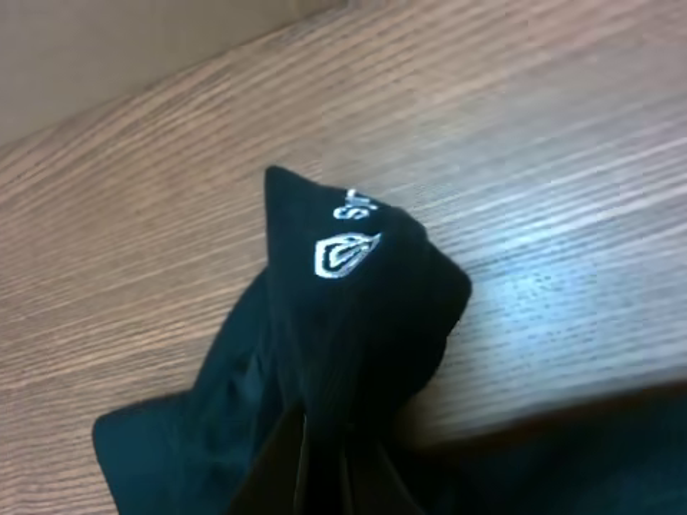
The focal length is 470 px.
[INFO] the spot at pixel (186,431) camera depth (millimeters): 240
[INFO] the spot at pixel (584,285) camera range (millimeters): 216
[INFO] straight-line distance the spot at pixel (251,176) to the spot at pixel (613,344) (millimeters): 199
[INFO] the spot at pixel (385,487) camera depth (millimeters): 61
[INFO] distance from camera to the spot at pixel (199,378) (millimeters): 246
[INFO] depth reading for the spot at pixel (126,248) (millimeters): 277
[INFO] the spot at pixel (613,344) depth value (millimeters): 210
